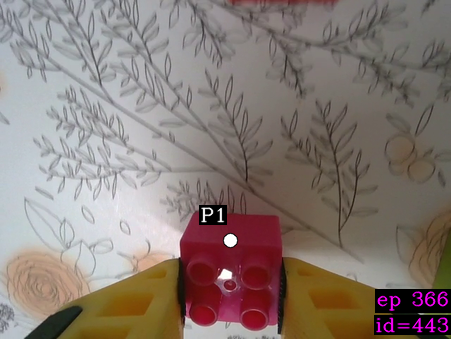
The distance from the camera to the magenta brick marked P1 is 3.3 inches.
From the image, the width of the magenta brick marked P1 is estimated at 1.2 inches.
